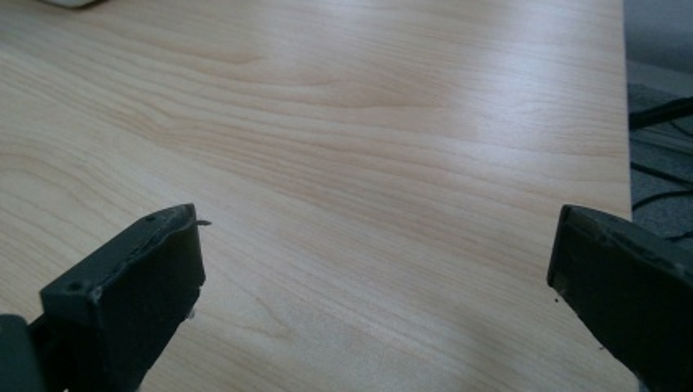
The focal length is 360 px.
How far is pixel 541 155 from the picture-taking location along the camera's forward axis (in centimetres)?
16.4

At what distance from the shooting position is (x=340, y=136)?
0.171 m

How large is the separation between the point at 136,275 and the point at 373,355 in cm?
7.4

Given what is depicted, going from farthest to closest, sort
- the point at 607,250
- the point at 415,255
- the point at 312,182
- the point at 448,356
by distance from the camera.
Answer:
the point at 312,182
the point at 415,255
the point at 448,356
the point at 607,250

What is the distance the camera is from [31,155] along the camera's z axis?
16.2 centimetres

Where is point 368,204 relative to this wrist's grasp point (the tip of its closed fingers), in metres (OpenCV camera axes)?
(0.001, -0.005, 0.034)

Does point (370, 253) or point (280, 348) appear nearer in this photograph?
point (280, 348)

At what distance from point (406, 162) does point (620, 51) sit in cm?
17.6

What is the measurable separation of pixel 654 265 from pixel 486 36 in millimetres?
208

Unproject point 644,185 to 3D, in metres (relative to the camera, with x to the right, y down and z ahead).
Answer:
(0.865, -0.033, 1.015)

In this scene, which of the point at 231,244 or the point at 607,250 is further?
the point at 231,244

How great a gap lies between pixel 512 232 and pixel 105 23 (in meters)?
0.281

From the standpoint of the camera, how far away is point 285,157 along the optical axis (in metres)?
0.162

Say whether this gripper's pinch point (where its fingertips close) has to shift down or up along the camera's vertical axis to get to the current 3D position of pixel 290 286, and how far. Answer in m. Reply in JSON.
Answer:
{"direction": "down", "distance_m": 0.023}

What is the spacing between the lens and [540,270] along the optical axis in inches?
5.06

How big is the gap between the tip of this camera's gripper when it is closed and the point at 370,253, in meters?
0.024

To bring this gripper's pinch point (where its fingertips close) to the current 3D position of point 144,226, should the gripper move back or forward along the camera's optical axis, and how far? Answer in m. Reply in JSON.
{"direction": "back", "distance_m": 0.036}

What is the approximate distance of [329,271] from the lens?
127 millimetres

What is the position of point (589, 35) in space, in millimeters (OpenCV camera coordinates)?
(162, -108, 234)

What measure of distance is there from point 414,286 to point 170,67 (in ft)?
0.604

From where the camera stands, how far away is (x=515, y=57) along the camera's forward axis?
216 millimetres

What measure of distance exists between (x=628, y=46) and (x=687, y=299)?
1900 mm

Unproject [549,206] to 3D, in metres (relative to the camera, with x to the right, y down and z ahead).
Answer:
(0.085, 0.004, 0.147)

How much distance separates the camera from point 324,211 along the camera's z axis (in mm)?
144

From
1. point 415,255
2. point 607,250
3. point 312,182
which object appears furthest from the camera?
point 312,182

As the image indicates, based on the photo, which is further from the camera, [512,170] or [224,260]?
[512,170]

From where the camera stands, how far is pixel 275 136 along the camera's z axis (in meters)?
0.170
